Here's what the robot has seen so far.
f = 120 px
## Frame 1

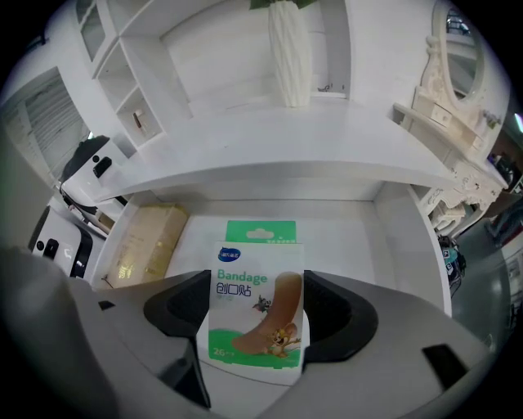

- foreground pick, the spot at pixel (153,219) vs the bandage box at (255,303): bandage box at (255,303)
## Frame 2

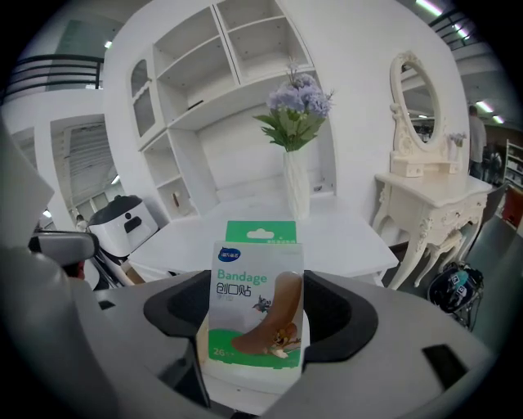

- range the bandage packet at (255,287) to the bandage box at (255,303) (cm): 1.3
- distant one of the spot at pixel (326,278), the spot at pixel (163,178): spot at pixel (163,178)
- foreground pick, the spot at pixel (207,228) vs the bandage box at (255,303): bandage box at (255,303)
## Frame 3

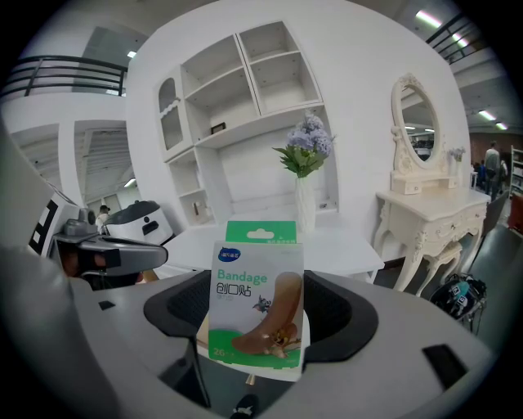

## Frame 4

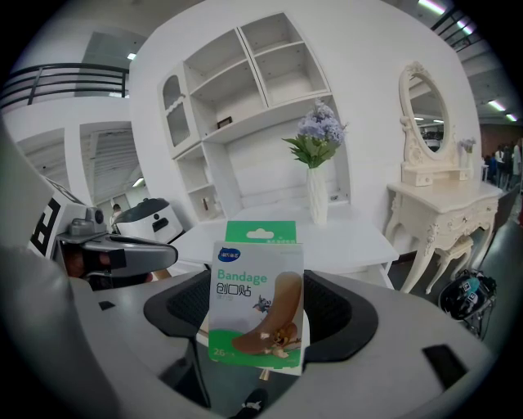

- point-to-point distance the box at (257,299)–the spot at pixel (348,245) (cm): 32.8
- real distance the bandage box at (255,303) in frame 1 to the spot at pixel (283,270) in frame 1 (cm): 2.9
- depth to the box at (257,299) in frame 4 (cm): 9.3
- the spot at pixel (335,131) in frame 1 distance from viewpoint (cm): 11.4
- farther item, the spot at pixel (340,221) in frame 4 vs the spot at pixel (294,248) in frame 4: spot at pixel (340,221) in frame 4
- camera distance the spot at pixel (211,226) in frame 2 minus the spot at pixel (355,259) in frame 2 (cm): 31.2
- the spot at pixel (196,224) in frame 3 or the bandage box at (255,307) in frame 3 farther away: spot at pixel (196,224) in frame 3
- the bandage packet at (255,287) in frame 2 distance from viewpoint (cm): 7.4
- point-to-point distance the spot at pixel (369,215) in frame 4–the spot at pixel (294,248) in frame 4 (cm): 95.8
